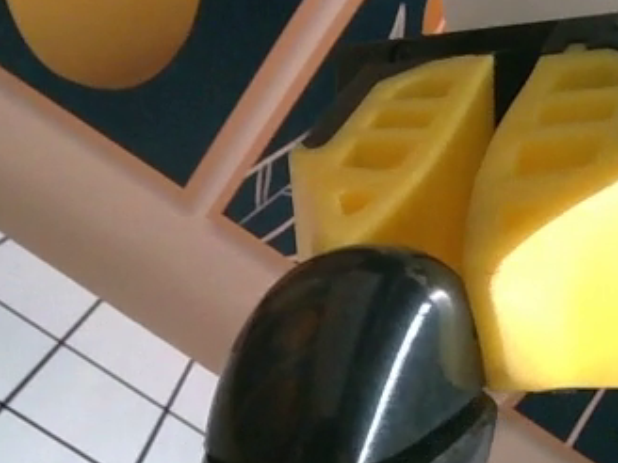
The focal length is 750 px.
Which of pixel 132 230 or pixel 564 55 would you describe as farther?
pixel 132 230

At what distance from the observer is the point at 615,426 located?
29.30 inches

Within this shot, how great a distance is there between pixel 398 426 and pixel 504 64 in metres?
0.089

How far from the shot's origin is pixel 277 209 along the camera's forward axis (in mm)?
706

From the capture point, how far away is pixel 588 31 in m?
0.136

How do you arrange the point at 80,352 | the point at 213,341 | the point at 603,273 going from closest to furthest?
the point at 603,273, the point at 80,352, the point at 213,341

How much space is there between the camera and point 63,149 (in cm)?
70.2

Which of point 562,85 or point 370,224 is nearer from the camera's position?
point 370,224

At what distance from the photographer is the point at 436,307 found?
8.1 cm

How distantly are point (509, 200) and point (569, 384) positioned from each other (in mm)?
25

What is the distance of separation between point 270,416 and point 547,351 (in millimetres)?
39

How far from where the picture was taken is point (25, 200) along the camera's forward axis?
0.718 m

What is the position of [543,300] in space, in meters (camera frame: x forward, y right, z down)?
(0.091, 0.028, 0.008)

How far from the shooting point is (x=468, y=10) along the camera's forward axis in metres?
0.174

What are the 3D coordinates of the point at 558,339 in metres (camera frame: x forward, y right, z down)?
(0.093, 0.031, 0.014)

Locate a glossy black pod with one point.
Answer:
(330, 462)

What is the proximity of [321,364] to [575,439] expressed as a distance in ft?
2.483

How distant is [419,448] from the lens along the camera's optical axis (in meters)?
0.079
